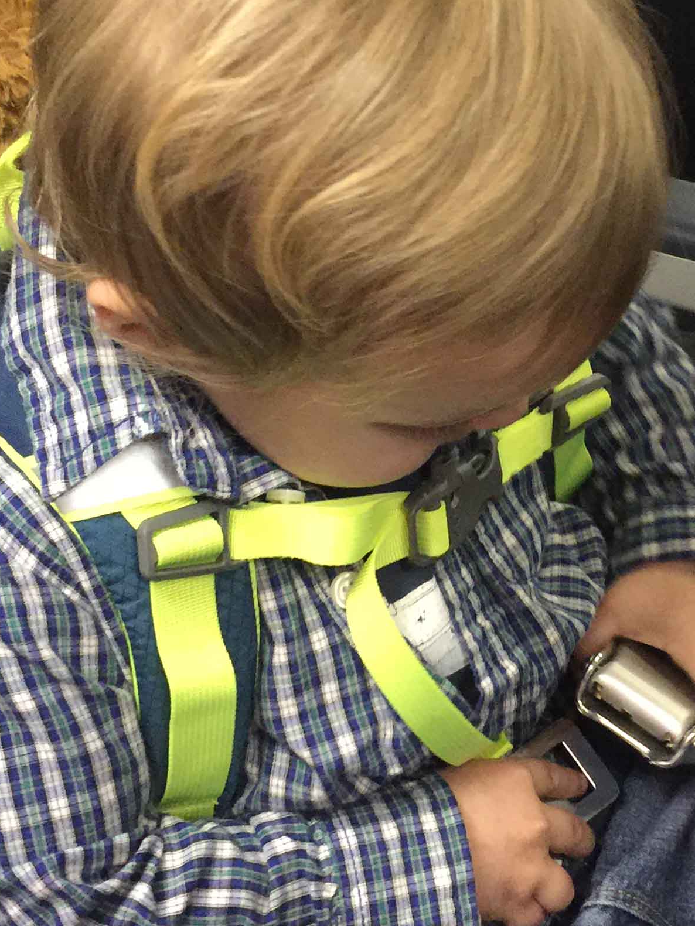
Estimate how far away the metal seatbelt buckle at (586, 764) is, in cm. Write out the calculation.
Opposite edges: (540, 732), (611, 810)
True size ≈ 5.8 cm
Size in pixels = √((611 - 540)² + (810 - 732)²) = 105 px
Focal length ≈ 1380 px
Depth = focal length × true size / size in pixels = 1380 × 5.8 / 105 = 76.2 cm
